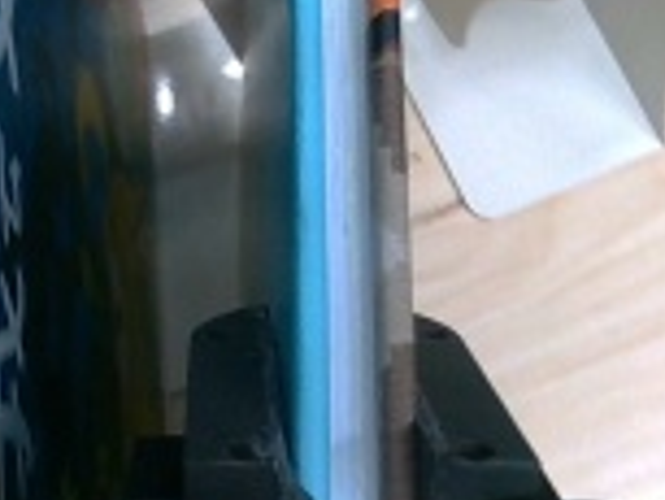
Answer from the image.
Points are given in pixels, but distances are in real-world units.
I'm wondering how far point (462, 119) is from point (597, 415). Roughly is fine.
=> about 125 mm
In this picture, how far from the camera is point (575, 463)? Roughly is fine.
=> about 352 mm
Quick one: point (375, 23) or point (219, 63), which is farther out from the camera?
=> point (219, 63)
What is the depth value of point (528, 315)? Roughly is fine.
=> about 366 mm
Find the distance between point (528, 315) and point (575, 463). Roughly is fine.
=> about 57 mm
Compute the depth of point (462, 119) in camera coordinates. Roughly is fine.
=> about 385 mm
